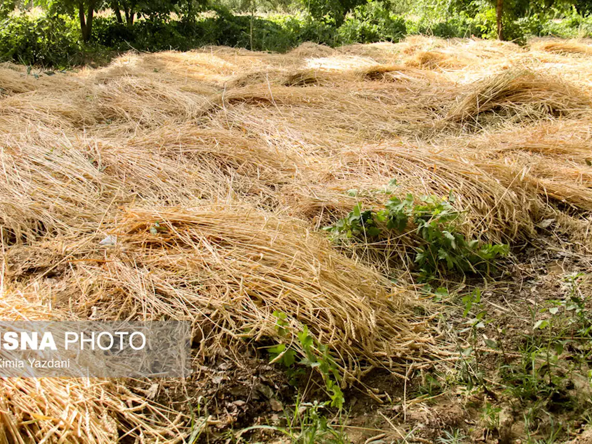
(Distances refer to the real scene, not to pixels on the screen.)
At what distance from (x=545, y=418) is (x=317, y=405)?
2.44 feet

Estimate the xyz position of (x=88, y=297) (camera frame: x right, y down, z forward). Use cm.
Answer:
(-81, 30, 215)

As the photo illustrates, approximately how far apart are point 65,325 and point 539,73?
4.31 metres

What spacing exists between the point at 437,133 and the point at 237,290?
263cm

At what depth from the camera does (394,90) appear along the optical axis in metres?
5.16

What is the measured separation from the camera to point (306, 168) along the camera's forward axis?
3.47 m

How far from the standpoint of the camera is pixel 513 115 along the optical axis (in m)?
4.41

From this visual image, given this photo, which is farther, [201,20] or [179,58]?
[201,20]

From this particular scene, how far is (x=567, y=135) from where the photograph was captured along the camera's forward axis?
150 inches

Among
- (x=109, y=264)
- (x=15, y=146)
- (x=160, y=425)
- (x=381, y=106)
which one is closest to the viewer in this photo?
(x=160, y=425)

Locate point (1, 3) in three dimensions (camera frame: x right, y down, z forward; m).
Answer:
(-4.10, -3.04, 7.67)

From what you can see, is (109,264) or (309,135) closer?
(109,264)

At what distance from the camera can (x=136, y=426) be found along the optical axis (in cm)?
170

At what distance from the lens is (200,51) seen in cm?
758

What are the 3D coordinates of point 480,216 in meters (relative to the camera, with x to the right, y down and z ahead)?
(0.95, -0.03, 2.85)

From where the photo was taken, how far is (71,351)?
186 centimetres

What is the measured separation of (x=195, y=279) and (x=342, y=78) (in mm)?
3897

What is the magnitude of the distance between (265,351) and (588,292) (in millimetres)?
1463

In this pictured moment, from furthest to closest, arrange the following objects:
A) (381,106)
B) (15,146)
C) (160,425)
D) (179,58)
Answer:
(179,58) → (381,106) → (15,146) → (160,425)

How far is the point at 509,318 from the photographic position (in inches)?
90.9

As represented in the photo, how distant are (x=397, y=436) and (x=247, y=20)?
28.9 feet

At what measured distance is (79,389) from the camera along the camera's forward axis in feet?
5.62

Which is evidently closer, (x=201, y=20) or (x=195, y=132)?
(x=195, y=132)
